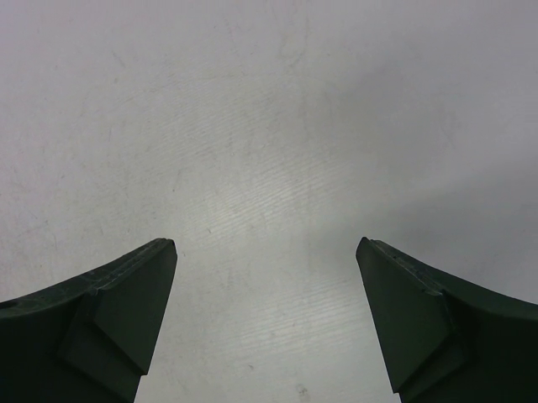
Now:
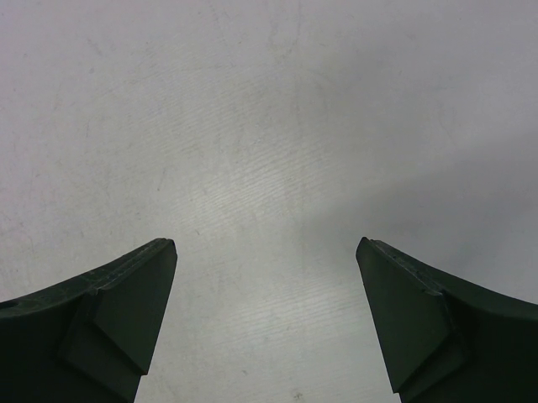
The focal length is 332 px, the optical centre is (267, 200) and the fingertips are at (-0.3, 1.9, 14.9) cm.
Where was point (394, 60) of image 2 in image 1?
[397, 69]
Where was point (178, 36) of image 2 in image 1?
[195, 48]
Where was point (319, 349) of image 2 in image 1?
[324, 345]
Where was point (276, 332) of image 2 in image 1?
[282, 328]
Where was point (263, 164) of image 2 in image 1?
[272, 166]
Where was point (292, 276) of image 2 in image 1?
[298, 273]
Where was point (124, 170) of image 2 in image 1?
[142, 171]
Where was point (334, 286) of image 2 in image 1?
[338, 284]
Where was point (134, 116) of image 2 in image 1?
[152, 121]
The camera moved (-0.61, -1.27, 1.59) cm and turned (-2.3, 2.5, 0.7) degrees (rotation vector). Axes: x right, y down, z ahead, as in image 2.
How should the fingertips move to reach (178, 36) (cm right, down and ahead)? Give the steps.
In image 1: (195, 48)
Lens distortion: small
With the camera's turn undone = (195, 48) rotated by (2.3, -2.5, -0.7) degrees = (176, 31)
Shift in y = 31 - 36 = -5 px, too small to triangulate
Depth ~ 31.4 cm
Right of the camera ~ -8.5 cm
Down from the camera ~ -15.7 cm
Offset = (right, down, depth) - fingertips = (-8.5, -15.7, 31.4) - (-0.3, 1.9, 14.9) = (-8.2, -17.6, 16.5) cm
Is that point where the fingertips would close? no
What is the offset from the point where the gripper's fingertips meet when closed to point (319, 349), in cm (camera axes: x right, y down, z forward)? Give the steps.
In image 1: (324, 345)
Lens distortion: small
With the camera's turn undone = (324, 345) rotated by (2.3, -2.5, -0.7) degrees = (310, 328)
Shift in y = 328 - 349 = -21 px
Pixels from centre = 328 - 200 = 128 px
Depth = (focal length * move down - pixels from centre * move ahead) / shift = (332 * (-1.27) - 128 * 1.59) / (-21) = (-421.64 - 203.52) / (-21) = -625.16 / (-21) = 29.8 cm
Right of the camera ~ 4.8 cm
Down from the camera ~ 13.5 cm
Offset = (right, down, depth) - fingertips = (4.8, 13.5, 29.8) - (-0.3, 1.9, 14.9) = (5.1, 11.6, 14.9) cm
Is that point where the fingertips would close? no
